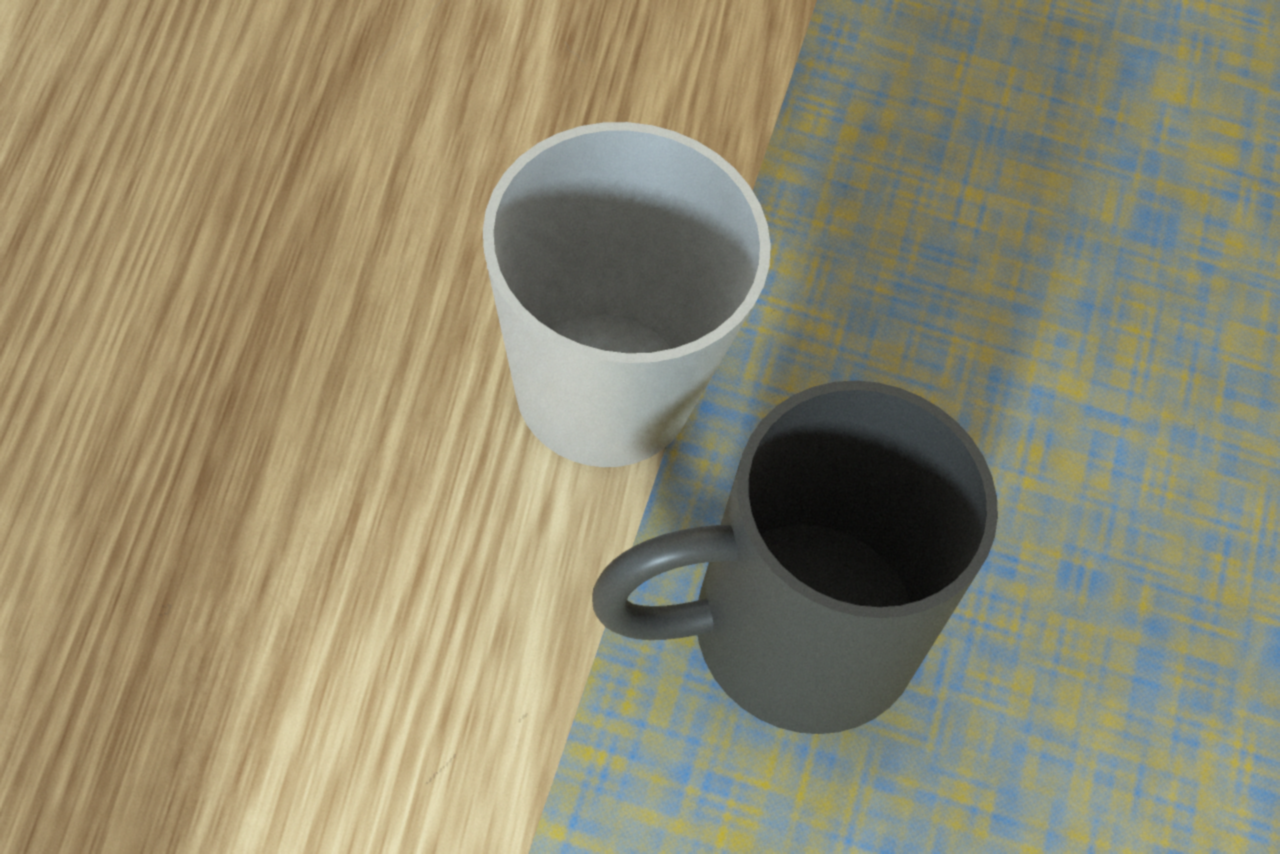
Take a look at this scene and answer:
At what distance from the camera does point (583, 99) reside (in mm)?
664

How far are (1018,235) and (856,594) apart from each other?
0.155 m

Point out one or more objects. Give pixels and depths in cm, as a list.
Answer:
- cup (620, 282): 60.3 cm

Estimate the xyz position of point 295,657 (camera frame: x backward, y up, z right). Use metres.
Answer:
(-0.556, -0.069, -0.102)

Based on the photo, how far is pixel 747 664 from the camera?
0.535m

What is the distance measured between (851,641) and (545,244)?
0.164 meters

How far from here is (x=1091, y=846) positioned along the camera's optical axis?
55.0cm

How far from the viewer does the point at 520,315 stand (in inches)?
20.32

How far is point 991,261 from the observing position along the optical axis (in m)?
0.646

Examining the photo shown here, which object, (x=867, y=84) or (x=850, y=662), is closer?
(x=850, y=662)

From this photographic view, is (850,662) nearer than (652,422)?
Yes

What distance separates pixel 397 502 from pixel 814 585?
13.2cm

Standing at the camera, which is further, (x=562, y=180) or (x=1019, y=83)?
(x=1019, y=83)

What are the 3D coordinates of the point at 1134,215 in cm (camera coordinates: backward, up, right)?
(-66.2, 7.5, 17.5)

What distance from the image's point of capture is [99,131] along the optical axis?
638mm

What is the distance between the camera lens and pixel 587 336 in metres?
0.612

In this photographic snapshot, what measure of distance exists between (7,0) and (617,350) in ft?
0.839

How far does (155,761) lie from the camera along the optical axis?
21.14 inches
